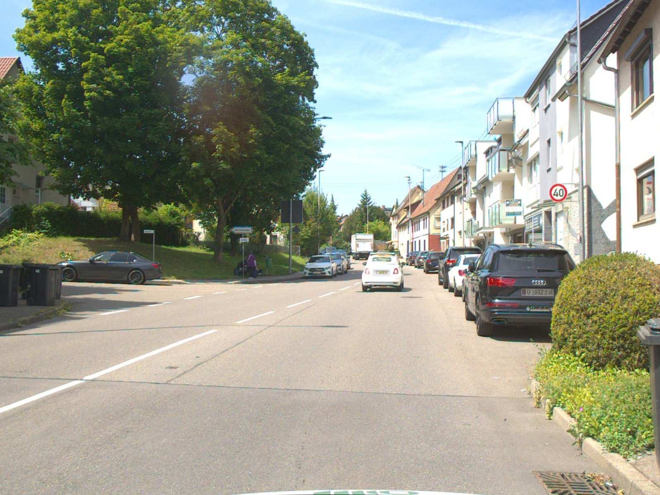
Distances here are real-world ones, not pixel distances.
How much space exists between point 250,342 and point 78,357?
113 inches

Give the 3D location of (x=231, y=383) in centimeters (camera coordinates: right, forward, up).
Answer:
(-117, 794, -154)

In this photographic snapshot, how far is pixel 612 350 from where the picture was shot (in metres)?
6.51

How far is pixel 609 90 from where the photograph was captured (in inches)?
868

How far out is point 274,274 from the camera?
140 feet

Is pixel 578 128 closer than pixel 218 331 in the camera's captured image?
No

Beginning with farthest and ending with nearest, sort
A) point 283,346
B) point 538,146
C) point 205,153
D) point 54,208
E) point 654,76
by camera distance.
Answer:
point 54,208
point 205,153
point 538,146
point 654,76
point 283,346

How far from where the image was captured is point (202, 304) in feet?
66.0

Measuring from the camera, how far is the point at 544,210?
2901 cm

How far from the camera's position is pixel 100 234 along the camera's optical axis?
44.8 meters

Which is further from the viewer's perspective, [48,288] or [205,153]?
[205,153]

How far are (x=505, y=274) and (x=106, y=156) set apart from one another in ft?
92.6

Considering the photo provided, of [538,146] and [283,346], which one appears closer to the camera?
[283,346]

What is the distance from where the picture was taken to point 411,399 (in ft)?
23.2

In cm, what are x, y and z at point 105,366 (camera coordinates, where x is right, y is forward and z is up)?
(-303, 899, -153)

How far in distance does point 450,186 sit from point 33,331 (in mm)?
65828

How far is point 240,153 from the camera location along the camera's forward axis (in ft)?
118

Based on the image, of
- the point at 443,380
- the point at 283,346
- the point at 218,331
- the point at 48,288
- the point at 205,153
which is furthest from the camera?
the point at 205,153

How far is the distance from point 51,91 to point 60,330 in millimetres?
24599

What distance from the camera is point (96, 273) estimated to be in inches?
1237

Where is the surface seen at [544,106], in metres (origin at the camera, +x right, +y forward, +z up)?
(9.31, 28.88, 5.84)

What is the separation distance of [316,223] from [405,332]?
60.8 m

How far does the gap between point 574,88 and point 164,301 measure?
1533 centimetres
